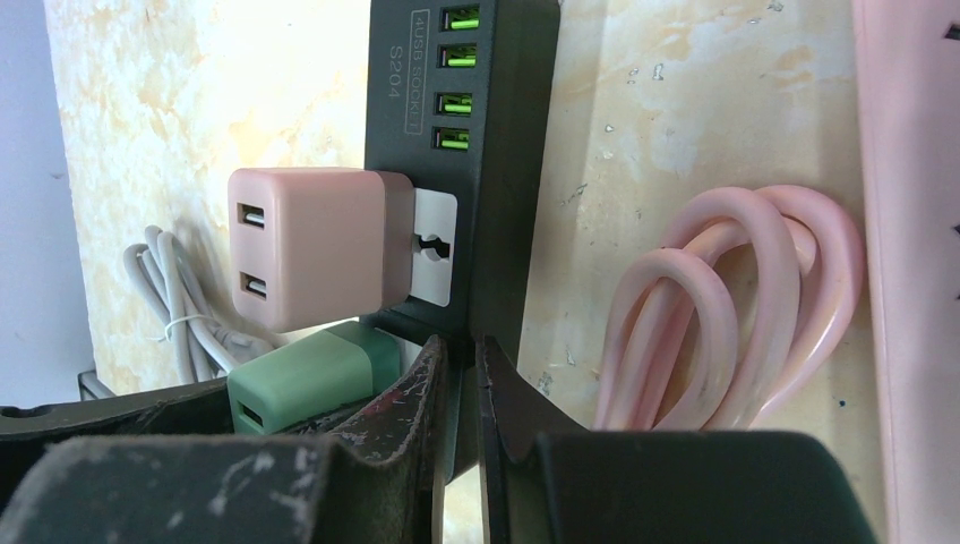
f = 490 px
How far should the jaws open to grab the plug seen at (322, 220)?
1.9 inches.

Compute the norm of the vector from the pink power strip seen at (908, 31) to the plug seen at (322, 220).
4.7 inches.

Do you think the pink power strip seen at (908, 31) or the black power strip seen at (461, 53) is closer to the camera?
The pink power strip.

